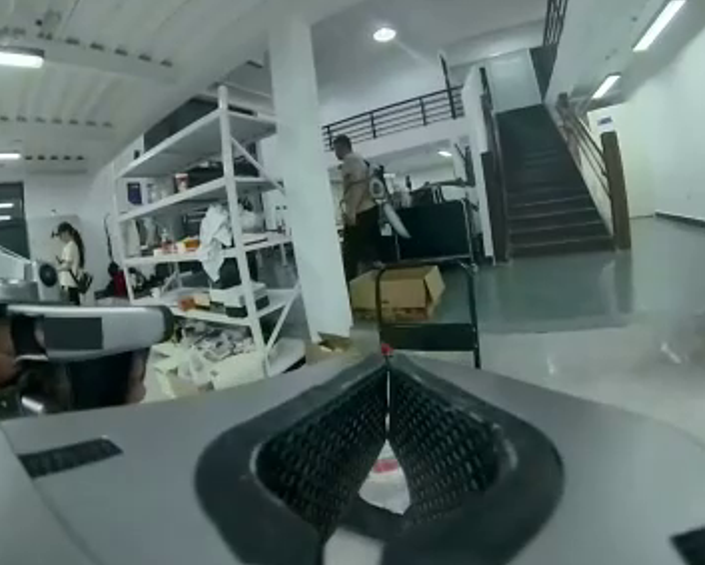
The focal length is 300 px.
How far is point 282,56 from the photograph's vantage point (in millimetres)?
1758

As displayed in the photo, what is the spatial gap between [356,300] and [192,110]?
6.83m

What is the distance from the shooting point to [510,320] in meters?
1.84

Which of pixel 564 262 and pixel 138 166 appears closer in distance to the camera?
pixel 138 166

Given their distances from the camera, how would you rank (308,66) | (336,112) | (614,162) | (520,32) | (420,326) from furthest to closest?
(336,112) > (520,32) > (614,162) > (308,66) > (420,326)

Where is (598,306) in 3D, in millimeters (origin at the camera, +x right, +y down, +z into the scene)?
(1575, 234, 1626)

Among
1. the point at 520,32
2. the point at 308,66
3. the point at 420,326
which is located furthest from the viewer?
the point at 520,32

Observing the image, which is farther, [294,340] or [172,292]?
[172,292]

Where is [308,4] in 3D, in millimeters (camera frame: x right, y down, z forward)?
(-385, -1947, 1592)

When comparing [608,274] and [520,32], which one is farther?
[520,32]

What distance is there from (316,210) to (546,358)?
173.2 centimetres

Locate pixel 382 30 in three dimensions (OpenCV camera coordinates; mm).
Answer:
(541, -5565, 5218)

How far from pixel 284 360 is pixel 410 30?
300.18 inches

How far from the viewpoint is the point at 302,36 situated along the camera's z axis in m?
1.78

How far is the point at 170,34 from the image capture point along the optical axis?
187.7cm

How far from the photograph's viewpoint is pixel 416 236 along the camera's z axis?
129.21 inches

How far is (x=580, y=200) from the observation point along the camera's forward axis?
3178 millimetres

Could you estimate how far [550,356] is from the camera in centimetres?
156.9

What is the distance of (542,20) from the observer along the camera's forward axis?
4.53 meters

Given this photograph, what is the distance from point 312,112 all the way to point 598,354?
7.953 ft

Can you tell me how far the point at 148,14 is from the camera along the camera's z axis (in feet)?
5.08

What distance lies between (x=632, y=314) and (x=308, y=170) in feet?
7.42

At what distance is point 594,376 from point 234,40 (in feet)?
11.57
